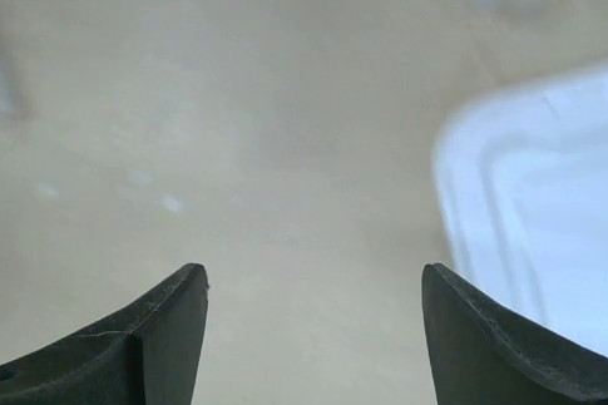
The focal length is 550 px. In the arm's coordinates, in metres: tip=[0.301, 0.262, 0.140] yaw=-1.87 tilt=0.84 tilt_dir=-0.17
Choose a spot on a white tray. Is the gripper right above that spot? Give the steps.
White tray: at (577, 154)
Going straight down, the gripper lands at: (352, 234)
Offset right in the image ~ 0.103 m
Offset up in the image ~ 0.038 m
Image right, in the arm's axes = (cos(yaw), sin(yaw)) = (cos(-1.87), sin(-1.87)) = (-0.295, -0.956)
Image up, in the arm's axes = (-sin(yaw), cos(yaw)) = (0.956, -0.295)
Move = offset right * image right + offset up * image up = 0.103 * (-0.295, -0.956) + 0.038 * (0.956, -0.295) = (0.006, -0.110) m
New position = tip + move = (0.301, 0.262) + (0.006, -0.110) = (0.307, 0.152) m
Distance to move = sqrt(0.006**2 + (-0.110)**2) = 0.110 m
Lined up (within 0.02 m)? 0.110 >= 0.02, so no
